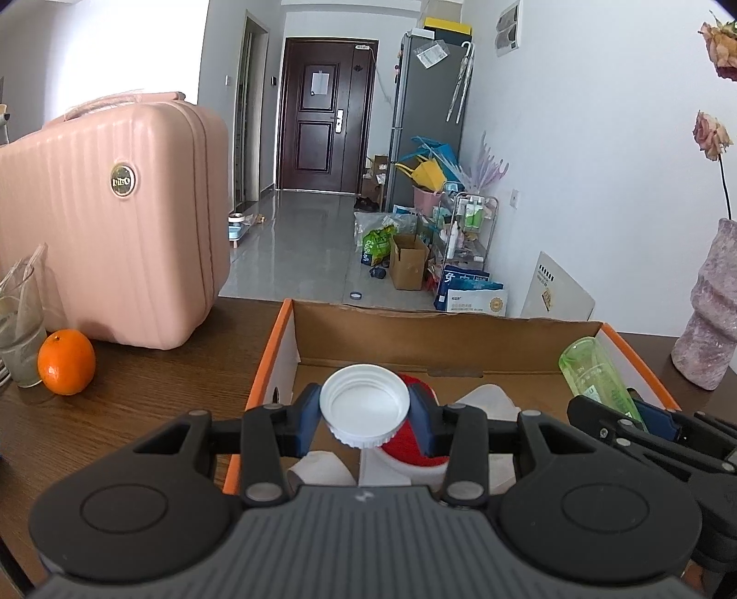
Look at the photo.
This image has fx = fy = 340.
(1) Judge whether the spot at column 225, row 97 lies more than 460 cm away from the camera. Yes or no?
Solution: No.
(2) How far is the spot at column 377, row 114 from where the picture was taken?
Solution: 383 cm.
(3) Work out which of the spot at column 490, row 113 and the spot at column 333, row 144 is closer to the camera.
Solution: The spot at column 490, row 113.
(4) Does the spot at column 298, row 278 fall at a range of less than 350 cm from the camera? Yes or no?
Solution: Yes.
(5) Camera distance of the spot at column 274, row 267?
Solution: 233 cm.
